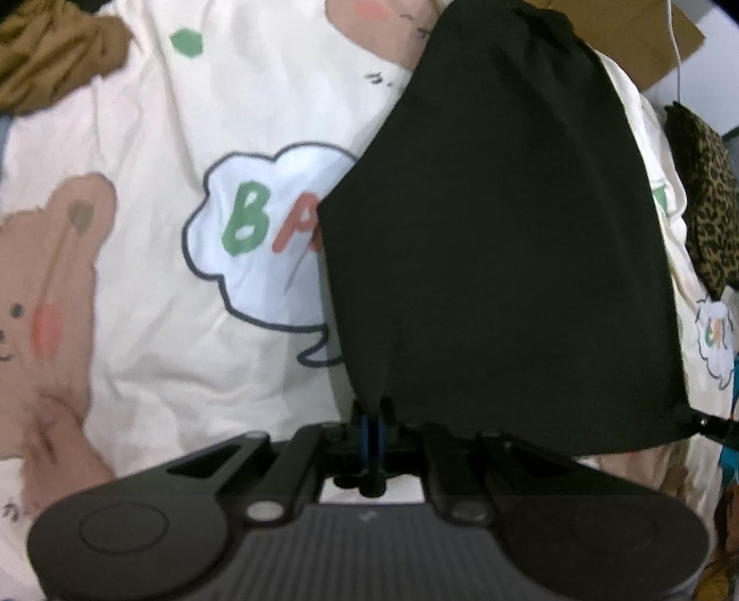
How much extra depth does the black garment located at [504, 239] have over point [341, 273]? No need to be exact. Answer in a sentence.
From the camera, the black garment located at [504, 239] is more distant than point [341, 273] by 4 centimetres.
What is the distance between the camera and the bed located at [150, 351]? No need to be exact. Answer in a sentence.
Measured from the camera, the bed located at [150, 351] is 15 centimetres away.
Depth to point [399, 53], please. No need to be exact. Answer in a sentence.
The photo places point [399, 53] at a depth of 23 centimetres.
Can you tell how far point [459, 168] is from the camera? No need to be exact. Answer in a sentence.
Point [459, 168] sits 21 centimetres from the camera.
